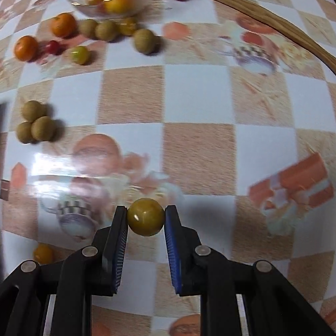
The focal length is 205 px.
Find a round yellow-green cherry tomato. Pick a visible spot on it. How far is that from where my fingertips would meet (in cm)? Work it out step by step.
Where the fingertips would meet: pixel (146, 217), depth ≈ 12.9 cm
Round yellow-green cherry tomato: pixel (145, 217), depth ≈ 10.9 cm
Forward = object depth − fingertip depth = 10.9 − 12.9 = -2.0 cm
Right of the fingertips ≈ -0.1 cm
Down from the fingertips ≈ -0.6 cm
Straight-line distance = √(forward² + right² + down²) = √((-2.0)² + (-0.1)² + (-0.6)²) = 2.1 cm
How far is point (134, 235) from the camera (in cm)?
17.8
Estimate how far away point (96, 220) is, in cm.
18.6
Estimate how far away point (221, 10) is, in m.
0.192
